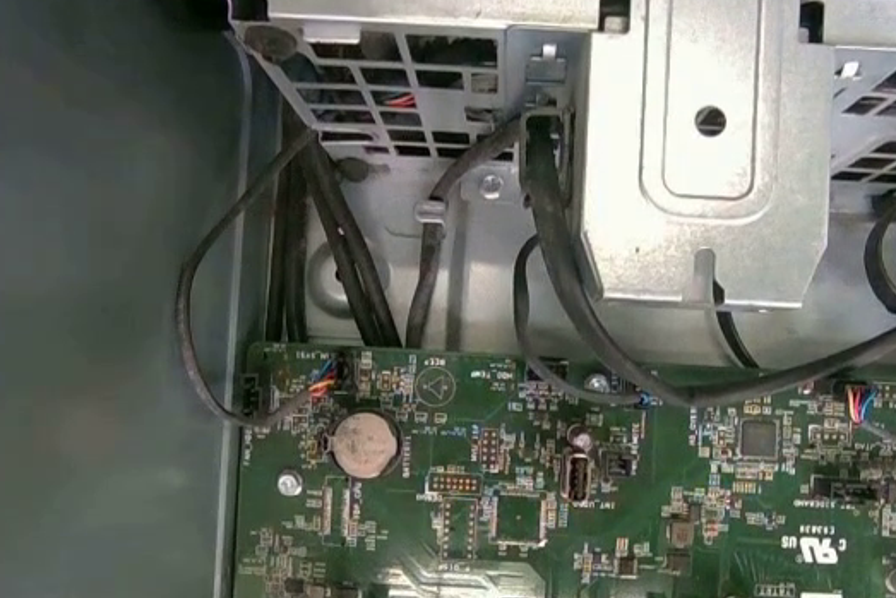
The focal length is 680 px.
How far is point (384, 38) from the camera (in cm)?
14.3
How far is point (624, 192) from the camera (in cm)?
13.1
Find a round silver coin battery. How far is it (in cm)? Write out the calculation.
Position in the image: (362, 444)
Edges: (340, 467), (390, 418)
Span in the image = √((390 − 340)² + (467 − 418)²) = 70 px
True span ≈ 2.2 cm
Distance from the camera = focal length × true span / span in the image = 680 × 2.2 / 70 = 21.4 cm
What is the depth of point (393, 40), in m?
0.143
